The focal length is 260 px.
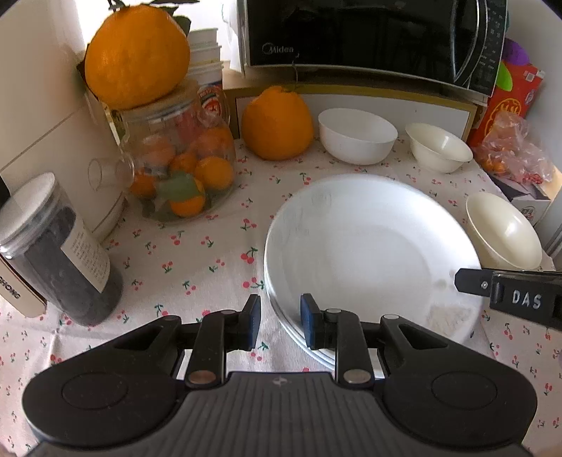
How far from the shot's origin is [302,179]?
29.9 cm

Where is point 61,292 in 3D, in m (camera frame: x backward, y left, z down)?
(-0.139, 0.163, 0.046)

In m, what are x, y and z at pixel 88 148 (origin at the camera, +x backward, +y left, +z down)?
(-0.182, 0.173, -0.074)

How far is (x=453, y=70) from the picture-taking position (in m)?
0.294

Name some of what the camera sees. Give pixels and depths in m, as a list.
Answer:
- cloth-covered table [196, 253]: 0.225 m
- microwave [369, 34]: 0.262 m
- dark jar [59, 253]: 0.127 m
- white plate [369, 253]: 0.207 m
- big orange [136, 52]: 0.133 m

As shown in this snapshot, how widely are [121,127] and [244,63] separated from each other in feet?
0.593

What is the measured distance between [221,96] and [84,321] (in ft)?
0.969

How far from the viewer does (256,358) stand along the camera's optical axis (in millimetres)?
163

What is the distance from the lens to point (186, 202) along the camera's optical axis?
0.778ft

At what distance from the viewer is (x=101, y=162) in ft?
0.592

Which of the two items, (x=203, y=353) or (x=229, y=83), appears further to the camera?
(x=229, y=83)

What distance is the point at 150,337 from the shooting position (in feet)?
0.257

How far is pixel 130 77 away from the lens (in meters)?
0.144

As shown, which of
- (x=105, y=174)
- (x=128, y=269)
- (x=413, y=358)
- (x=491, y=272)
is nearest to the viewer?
(x=413, y=358)

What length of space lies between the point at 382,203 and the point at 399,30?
0.264 metres

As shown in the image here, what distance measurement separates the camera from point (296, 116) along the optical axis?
0.289 metres

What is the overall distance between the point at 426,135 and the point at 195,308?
40.2 cm

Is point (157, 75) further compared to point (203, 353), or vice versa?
point (157, 75)
